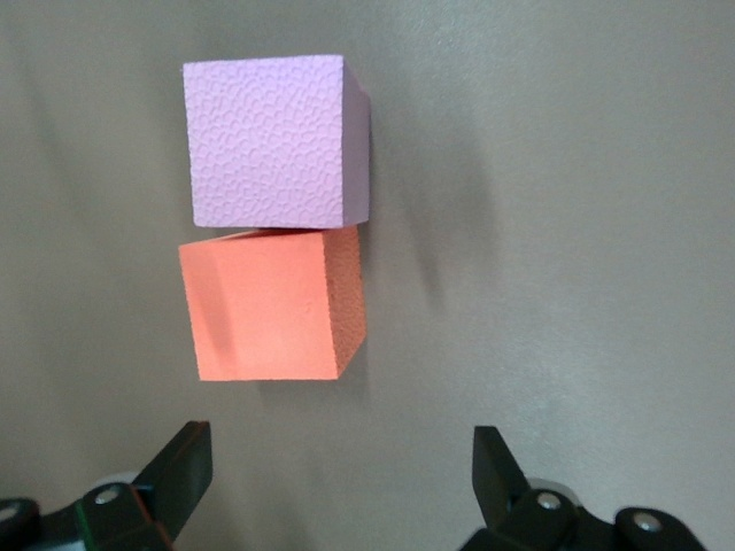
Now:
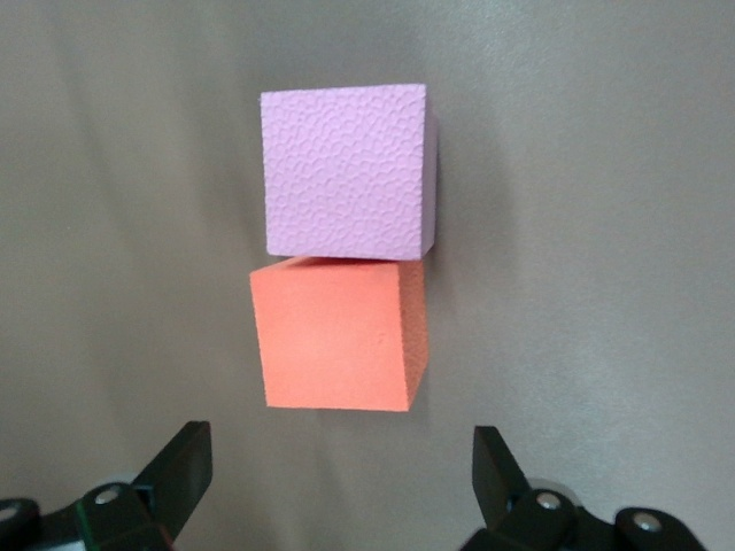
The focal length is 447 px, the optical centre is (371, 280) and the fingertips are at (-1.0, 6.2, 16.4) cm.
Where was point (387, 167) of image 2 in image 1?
[308, 136]
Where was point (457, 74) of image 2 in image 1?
[387, 53]
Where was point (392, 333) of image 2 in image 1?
[318, 302]
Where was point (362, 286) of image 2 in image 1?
[288, 256]
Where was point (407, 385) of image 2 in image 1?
[336, 353]
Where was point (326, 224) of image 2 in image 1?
[251, 194]
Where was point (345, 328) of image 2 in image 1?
[274, 299]
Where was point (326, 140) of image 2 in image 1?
[249, 111]
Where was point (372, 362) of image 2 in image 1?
[301, 331]
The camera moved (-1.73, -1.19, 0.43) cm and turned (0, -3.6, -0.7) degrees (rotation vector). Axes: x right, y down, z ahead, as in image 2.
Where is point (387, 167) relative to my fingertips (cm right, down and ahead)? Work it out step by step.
Same point in image 1: (308, 136)
Lens distortion: small
With the camera's turn undone = (308, 136) rotated by (0, 3.6, 0.7) degrees = (338, 136)
Shift in x = 338 - 387 = -49 px
Pixels from centre = 338 - 371 = -33 px
Depth = (focal length * move right - pixels from centre * move ahead) / shift = (447 * (-1.73) - (-33) * 0.43) / (-49) = (-773.31 - (-14.19)) / (-49) = -759.12 / (-49) = 15.5 cm
Right of the camera = (x - centre x) * depth / focal length = (387 - 371) * 15.5 / 447 = 0.6 cm
Down from the camera = (y - centre y) * depth / focal length = (167 - 280) * 15.5 / 447 = -3.9 cm
From the fingertips = (right, down, depth) - fingertips = (0.6, -3.9, 15.5) - (-1.0, 6.2, 16.4) = (1.6, -10.1, -0.9) cm
Between the fingers? no
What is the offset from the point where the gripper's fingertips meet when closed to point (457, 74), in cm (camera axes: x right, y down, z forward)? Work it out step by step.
Same point in image 1: (387, 53)
Lens distortion: small
With the camera's turn undone = (387, 53) rotated by (0, 3.6, 0.7) degrees = (418, 52)
Shift in x = 418 - 457 = -39 px
Pixels from centre = 418 - 371 = 47 px
Depth = (focal length * move right - pixels from centre * move ahead) / shift = (447 * (-1.73) - 47 * 0.43) / (-39) = (-773.31 - 20.21) / (-39) = -793.52 / (-39) = 20.3 cm
Right of the camera: about 4.0 cm
Down from the camera: about -9.5 cm
From the fingertips = (right, down, depth) - fingertips = (4.0, -9.5, 20.3) - (-1.0, 6.2, 16.4) = (5.0, -15.7, 3.9) cm
Between the fingers? no
